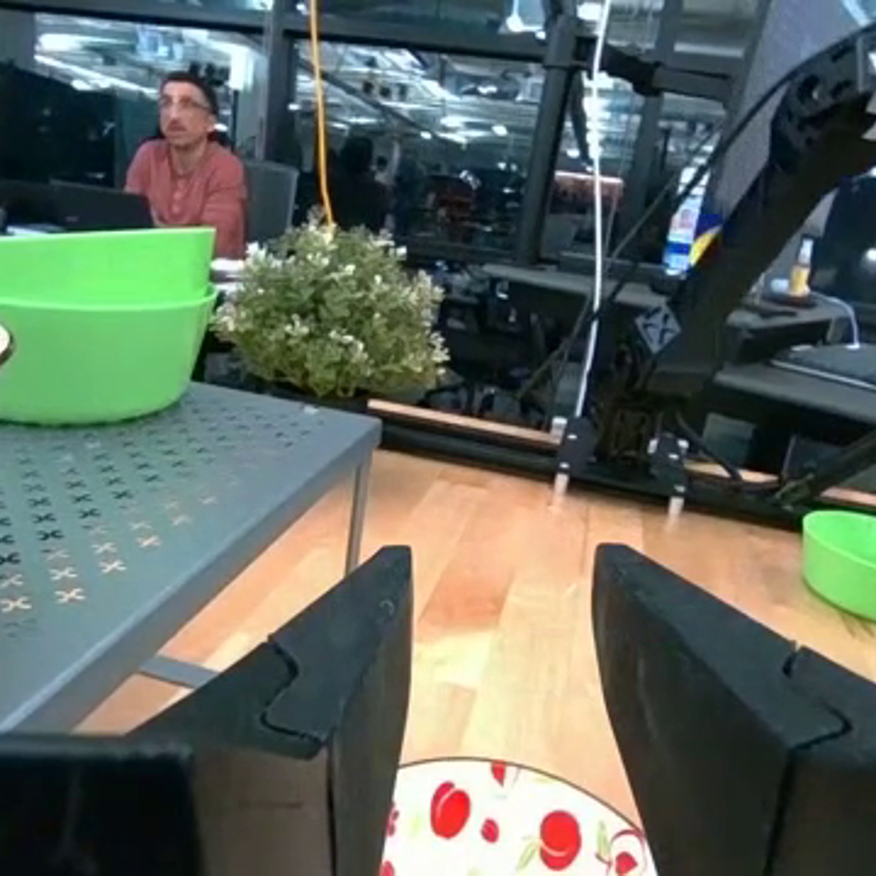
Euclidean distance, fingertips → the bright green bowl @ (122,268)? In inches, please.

Something like 9.4 inches.

